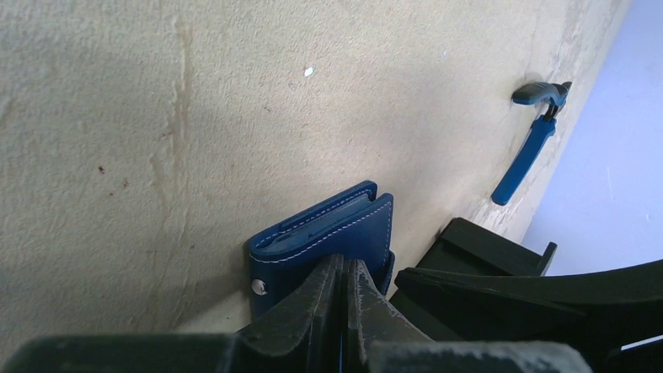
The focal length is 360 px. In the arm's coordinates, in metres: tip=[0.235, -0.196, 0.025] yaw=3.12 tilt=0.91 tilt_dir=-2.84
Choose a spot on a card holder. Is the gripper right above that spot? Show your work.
Card holder: pixel (324, 230)
Going straight down, the gripper lands at: (309, 243)
Gap right in the picture ≈ -0.003 m
Gap up in the picture ≈ 0.016 m
Picture right, in the arm's axes = (cos(yaw), sin(yaw)) = (cos(3.12), sin(3.12)) = (-1.000, 0.022)
Picture up, in the arm's axes = (-sin(yaw), cos(yaw)) = (-0.022, -1.000)
Move = gap right × picture right + gap up × picture up = -0.003 × (-1.000, 0.022) + 0.016 × (-0.022, -1.000) = (0.003, -0.016) m
Goal = tip + move = (0.235, -0.196) + (0.003, -0.016) = (0.238, -0.212) m
Distance to move = √(0.003² + (-0.016)²) = 0.016 m
Lined up (within 0.02 m)? 0.016 < 0.02, so yes
